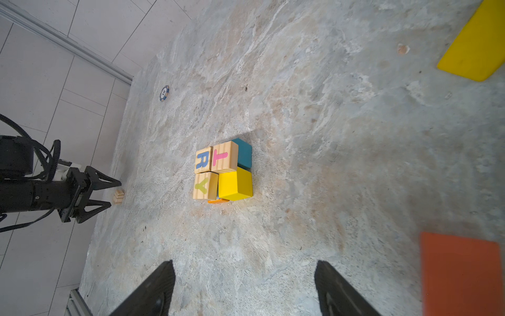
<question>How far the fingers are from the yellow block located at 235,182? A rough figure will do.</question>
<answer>0.11 m</answer>
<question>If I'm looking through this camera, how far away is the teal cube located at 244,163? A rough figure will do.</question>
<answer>0.22 m</answer>
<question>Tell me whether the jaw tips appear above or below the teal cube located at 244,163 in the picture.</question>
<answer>below</answer>
